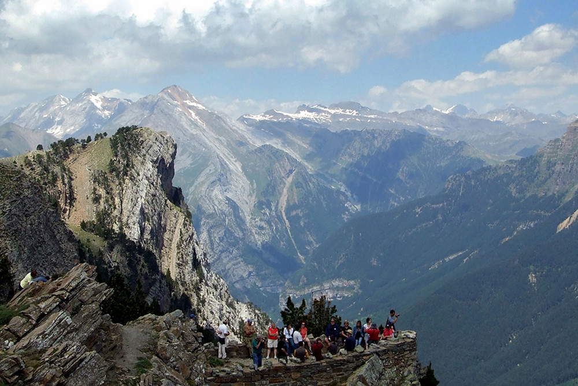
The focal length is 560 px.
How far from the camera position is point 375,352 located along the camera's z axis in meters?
39.2

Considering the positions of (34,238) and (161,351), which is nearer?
(161,351)

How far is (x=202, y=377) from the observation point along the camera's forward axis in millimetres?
36469

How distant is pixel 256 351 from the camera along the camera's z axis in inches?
1469

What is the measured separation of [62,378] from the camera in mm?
28391

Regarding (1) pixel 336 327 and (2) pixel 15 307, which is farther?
(1) pixel 336 327

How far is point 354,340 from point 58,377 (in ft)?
63.4

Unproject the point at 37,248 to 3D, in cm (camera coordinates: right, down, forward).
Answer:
(-2985, 662, 6700)

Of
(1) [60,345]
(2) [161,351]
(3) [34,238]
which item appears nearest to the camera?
(1) [60,345]

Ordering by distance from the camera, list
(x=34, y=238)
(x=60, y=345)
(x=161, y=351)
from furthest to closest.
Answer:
1. (x=34, y=238)
2. (x=161, y=351)
3. (x=60, y=345)

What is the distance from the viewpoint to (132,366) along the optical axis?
33.8m

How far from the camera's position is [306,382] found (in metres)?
37.3

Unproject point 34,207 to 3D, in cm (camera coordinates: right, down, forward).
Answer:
(-3090, 172, 6856)

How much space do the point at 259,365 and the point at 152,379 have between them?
7.63 metres

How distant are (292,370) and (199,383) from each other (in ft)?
20.0

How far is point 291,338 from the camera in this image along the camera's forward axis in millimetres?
39281

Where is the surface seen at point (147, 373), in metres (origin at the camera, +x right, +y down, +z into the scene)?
(-8.33, 10.60, 33.16)

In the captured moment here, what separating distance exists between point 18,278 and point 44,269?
35.5 ft

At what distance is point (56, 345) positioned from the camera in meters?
30.0

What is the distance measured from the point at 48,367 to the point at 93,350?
458 centimetres

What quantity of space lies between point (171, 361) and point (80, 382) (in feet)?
24.8

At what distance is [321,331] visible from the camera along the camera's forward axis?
69438 millimetres
